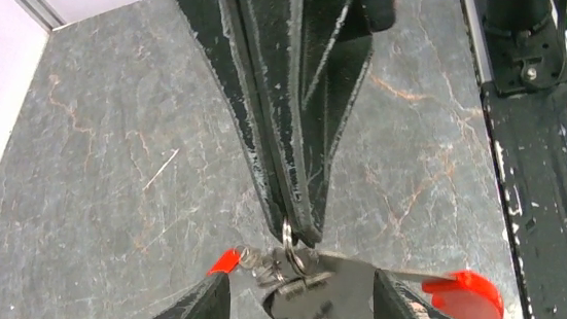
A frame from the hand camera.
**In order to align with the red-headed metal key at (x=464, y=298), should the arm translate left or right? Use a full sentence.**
Relative to the gripper, the red-headed metal key at (x=464, y=298) is on the right.

